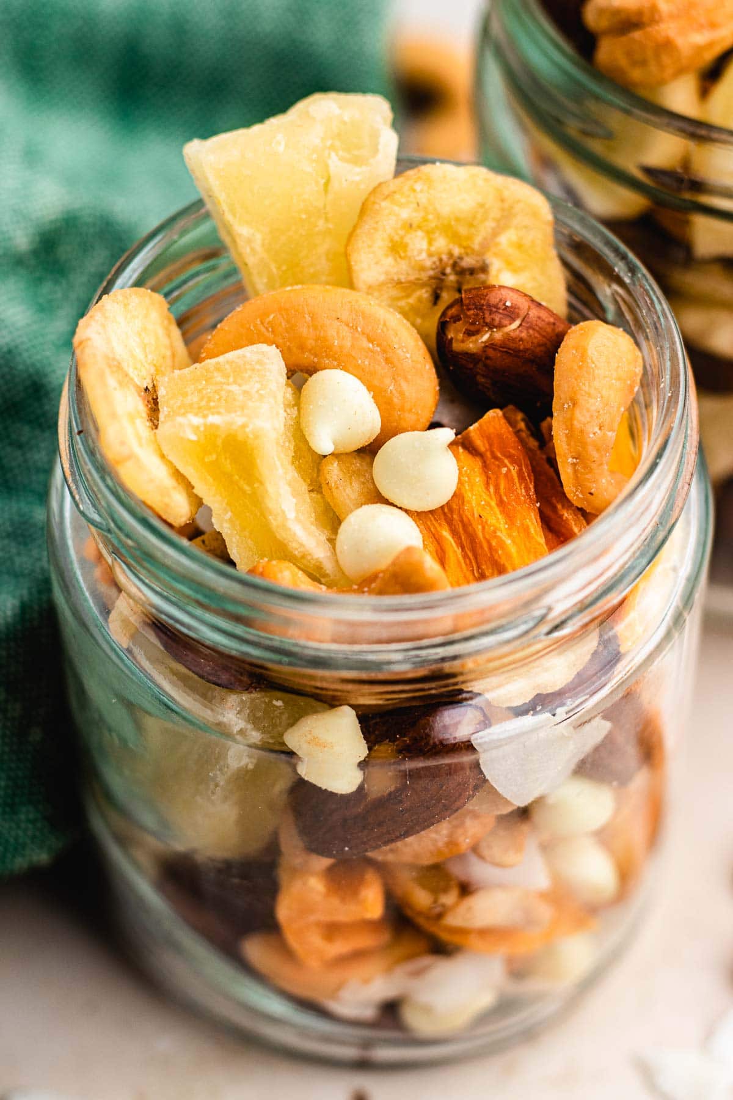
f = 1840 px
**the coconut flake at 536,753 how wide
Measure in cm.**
0.8 cm

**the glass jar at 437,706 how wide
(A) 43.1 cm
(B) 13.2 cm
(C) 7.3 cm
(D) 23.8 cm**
(C)

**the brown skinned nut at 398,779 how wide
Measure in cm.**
1.3 cm

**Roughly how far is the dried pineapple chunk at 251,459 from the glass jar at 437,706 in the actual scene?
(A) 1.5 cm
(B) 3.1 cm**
(B)

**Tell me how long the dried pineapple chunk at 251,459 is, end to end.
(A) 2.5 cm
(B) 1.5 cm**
(A)

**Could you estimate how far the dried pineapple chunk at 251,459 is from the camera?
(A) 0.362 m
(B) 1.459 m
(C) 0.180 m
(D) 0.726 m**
(C)

